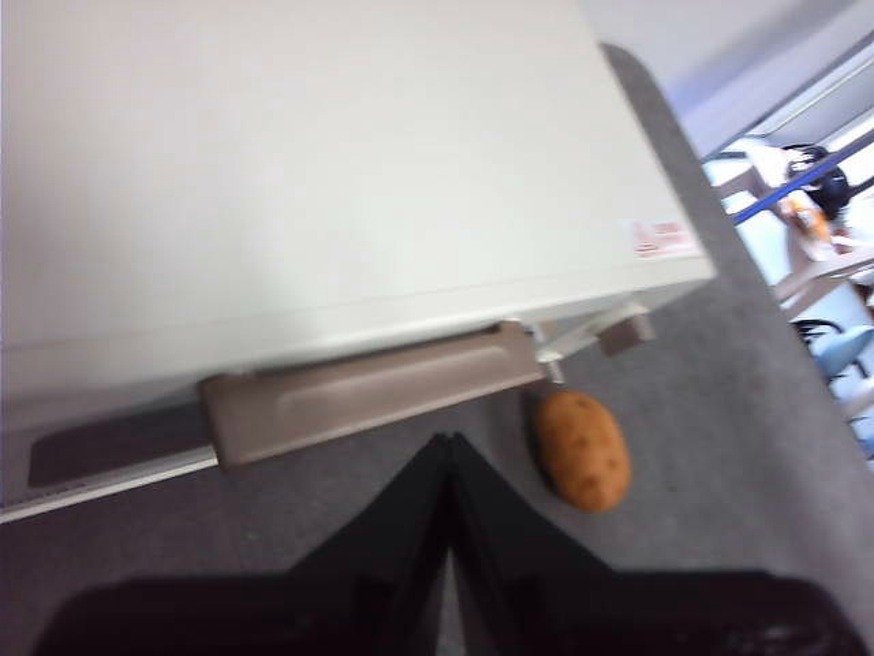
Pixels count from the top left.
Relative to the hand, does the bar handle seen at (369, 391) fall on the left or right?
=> Left.
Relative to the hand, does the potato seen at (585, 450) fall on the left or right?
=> Right.
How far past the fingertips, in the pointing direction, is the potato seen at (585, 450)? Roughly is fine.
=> ~29 cm.
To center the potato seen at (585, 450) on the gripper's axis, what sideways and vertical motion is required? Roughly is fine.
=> Right 10 cm, down 17 cm.
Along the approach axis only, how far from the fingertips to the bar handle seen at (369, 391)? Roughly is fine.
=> ~8 cm.
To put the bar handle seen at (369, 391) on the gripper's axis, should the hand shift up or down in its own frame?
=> Down.
